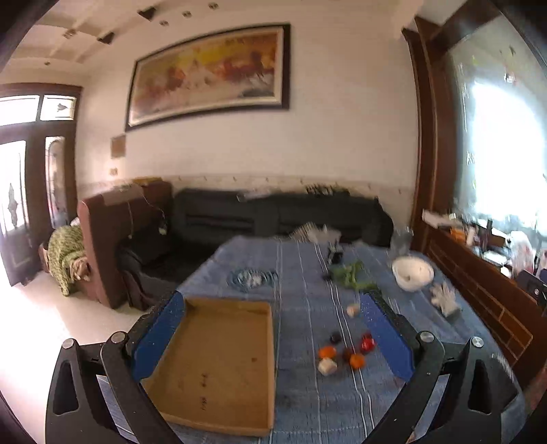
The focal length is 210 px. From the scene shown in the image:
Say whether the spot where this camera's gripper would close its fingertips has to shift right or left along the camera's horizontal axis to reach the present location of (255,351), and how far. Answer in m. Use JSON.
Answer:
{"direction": "left", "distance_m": 0.032}

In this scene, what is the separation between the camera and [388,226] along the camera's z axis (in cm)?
146.6

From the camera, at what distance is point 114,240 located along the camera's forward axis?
1.24 meters

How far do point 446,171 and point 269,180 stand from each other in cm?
140.0

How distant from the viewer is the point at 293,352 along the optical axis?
36.0cm

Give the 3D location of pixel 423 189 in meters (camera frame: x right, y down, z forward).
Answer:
(1.135, -0.305, 1.271)

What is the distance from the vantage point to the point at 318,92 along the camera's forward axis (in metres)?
1.48

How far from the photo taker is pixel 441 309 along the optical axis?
1.381 feet

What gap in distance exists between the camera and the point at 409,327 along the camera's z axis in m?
0.07

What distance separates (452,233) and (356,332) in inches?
35.57

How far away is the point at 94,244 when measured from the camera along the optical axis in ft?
3.51

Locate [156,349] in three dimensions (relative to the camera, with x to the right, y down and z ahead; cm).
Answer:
(-5.0, 5.2, 7.0)

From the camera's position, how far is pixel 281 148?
1.68 metres

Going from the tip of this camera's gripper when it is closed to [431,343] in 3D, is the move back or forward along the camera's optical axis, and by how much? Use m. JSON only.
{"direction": "back", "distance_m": 0.076}

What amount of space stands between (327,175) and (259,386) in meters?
1.65

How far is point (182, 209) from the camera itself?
169.9 centimetres

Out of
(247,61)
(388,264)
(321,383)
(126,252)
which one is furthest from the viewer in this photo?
(247,61)

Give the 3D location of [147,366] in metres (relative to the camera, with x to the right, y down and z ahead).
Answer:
(-0.050, 0.055, 0.060)

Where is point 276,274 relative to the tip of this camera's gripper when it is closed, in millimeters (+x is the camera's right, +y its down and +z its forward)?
(12, 105, 526)

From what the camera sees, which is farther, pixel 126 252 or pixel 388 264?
pixel 126 252

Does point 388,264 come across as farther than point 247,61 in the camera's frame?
No

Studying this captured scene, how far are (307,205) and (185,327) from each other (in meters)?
1.30

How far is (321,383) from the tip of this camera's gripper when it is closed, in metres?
0.29

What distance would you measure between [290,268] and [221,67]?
1.92 metres

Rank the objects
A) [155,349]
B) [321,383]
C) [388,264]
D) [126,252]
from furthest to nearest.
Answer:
[126,252] → [388,264] → [321,383] → [155,349]

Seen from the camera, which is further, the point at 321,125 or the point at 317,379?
the point at 321,125

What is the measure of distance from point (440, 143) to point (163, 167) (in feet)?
7.96
